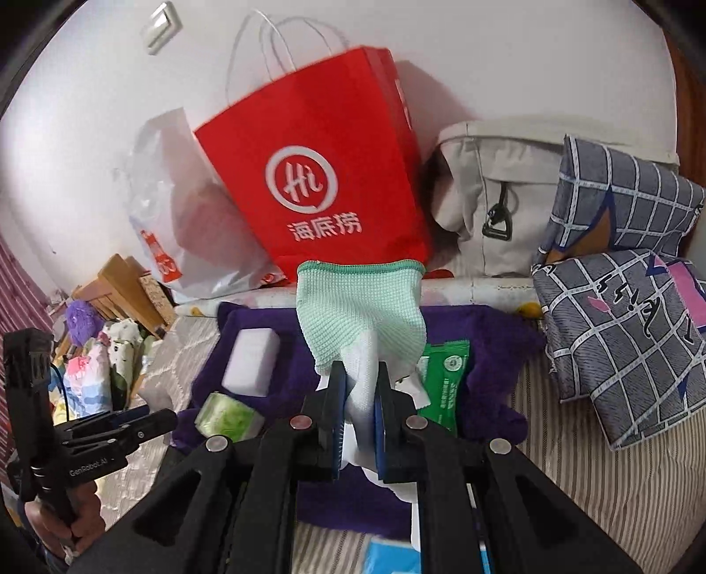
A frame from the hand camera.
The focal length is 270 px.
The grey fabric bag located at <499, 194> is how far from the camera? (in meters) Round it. about 0.24 m
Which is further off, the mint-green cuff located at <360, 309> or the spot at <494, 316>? the spot at <494, 316>
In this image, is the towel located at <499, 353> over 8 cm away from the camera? yes
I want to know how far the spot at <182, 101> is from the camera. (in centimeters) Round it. about 29 cm
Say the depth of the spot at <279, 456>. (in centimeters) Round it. about 6 cm
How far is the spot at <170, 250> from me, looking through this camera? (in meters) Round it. about 0.33 m
